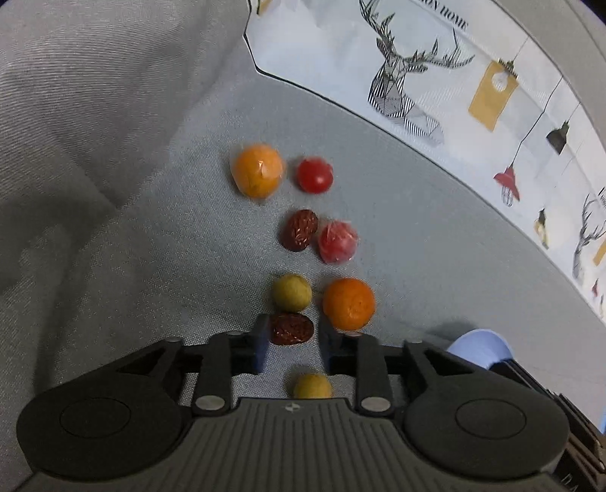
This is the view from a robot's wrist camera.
| the wrapped red fruit at (338, 242) → the red tomato at (314, 176) length | 6cm |
| farther from camera (the wrapped red fruit at (338, 242) vs pixel (502, 319)) | pixel (502, 319) |
| pixel (192, 285) depth (from camera) | 18cm |
| the red tomato at (314, 176) depth from viewpoint | 21cm |
| farthest of pixel (250, 62) and pixel (220, 308) | pixel (250, 62) |
| depth at pixel (56, 260) | 12cm |
